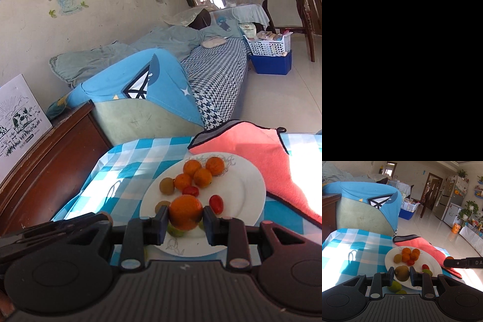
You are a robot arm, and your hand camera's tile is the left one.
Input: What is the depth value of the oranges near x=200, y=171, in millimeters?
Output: 297 millimeters
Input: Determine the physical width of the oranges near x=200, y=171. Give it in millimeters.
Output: 31 millimeters
